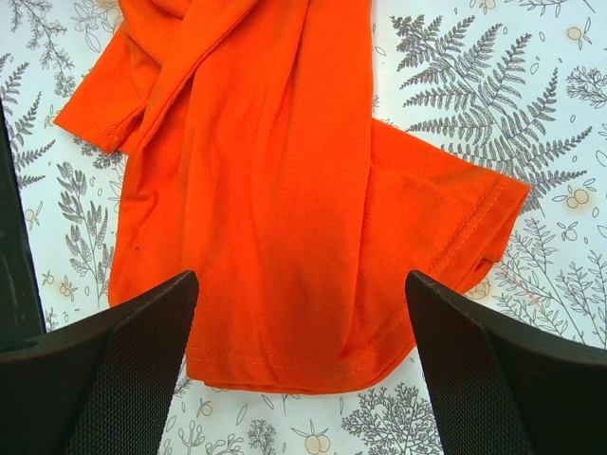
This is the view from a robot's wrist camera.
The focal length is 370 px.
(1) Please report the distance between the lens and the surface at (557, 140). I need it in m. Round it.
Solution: It's 0.23 meters away.
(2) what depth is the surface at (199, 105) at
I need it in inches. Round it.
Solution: Roughly 9 inches from the viewpoint.
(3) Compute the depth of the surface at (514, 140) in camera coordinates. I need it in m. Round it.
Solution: That's 0.23 meters.
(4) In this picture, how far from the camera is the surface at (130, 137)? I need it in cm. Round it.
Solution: The depth is 26 centimeters.
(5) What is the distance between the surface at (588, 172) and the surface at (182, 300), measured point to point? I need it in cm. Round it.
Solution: Just about 24 centimeters.
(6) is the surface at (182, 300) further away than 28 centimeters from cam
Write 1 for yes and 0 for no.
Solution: 0
